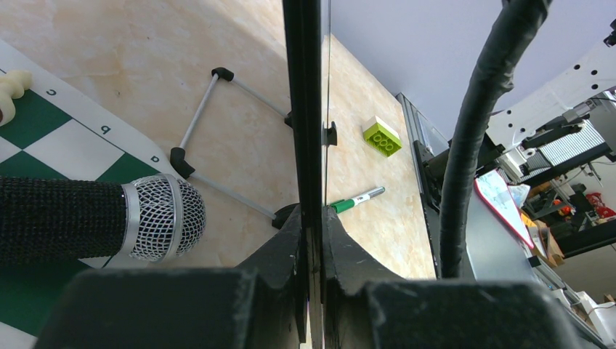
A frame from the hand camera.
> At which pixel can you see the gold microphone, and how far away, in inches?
I can't see the gold microphone here.
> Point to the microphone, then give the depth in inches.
(x=109, y=218), 5.9 in
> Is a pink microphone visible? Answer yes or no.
no
